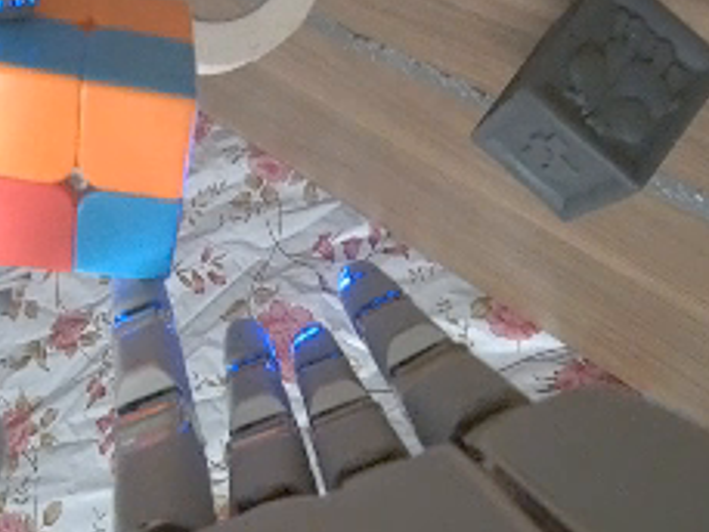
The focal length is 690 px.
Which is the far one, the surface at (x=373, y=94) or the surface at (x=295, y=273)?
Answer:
the surface at (x=295, y=273)
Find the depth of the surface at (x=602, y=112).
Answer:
26.5 centimeters
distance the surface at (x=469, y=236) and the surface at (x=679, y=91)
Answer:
28.3 centimeters
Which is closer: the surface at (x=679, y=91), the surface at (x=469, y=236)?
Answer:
the surface at (x=679, y=91)
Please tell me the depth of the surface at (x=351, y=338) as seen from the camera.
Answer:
63.9 centimeters
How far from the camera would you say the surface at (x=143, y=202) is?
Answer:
15.4 centimeters
